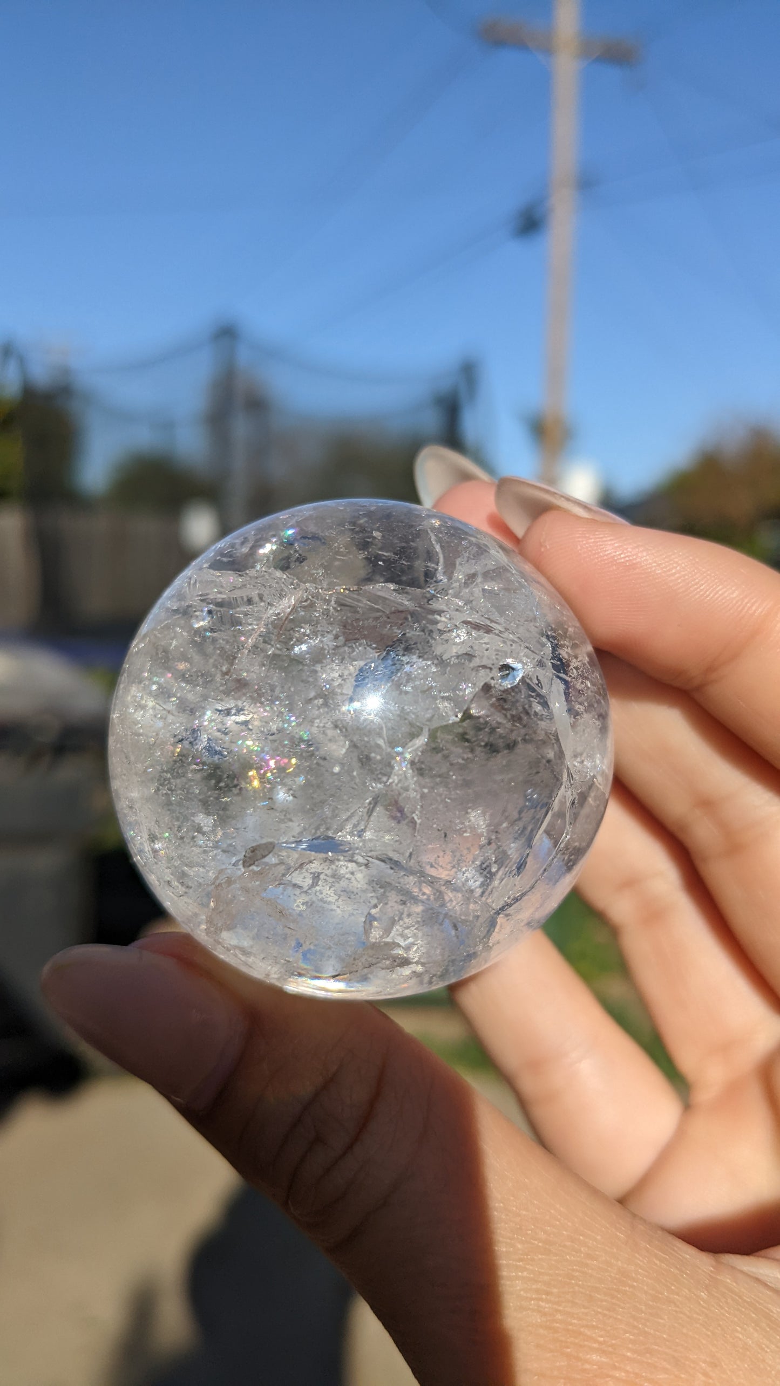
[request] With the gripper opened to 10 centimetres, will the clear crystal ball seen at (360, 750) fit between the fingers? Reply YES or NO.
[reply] YES
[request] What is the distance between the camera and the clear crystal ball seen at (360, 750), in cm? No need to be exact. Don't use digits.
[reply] Twelve centimetres
